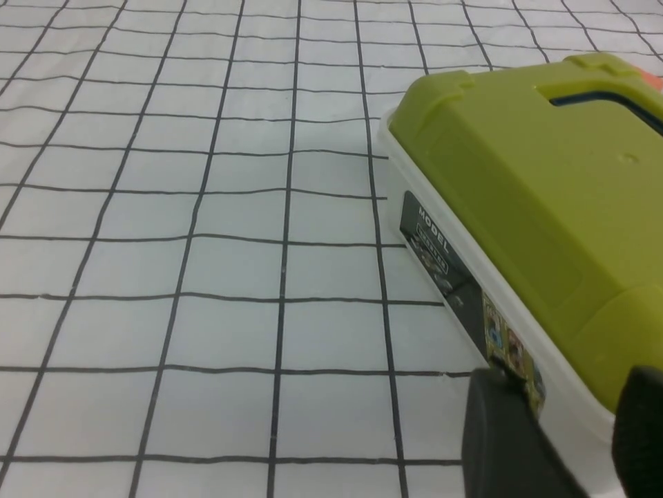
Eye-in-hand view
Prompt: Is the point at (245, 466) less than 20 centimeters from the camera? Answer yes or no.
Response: no

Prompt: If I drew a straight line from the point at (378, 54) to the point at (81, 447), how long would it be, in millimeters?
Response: 412 millimeters

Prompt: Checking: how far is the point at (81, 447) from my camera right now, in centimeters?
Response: 27.4 centimeters

